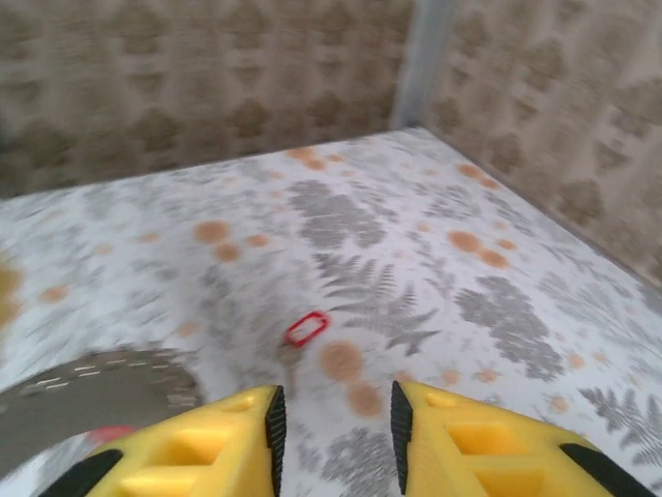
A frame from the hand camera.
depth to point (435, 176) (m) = 0.612
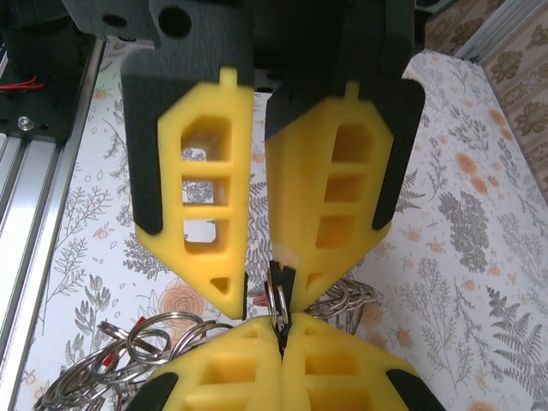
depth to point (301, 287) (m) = 0.093
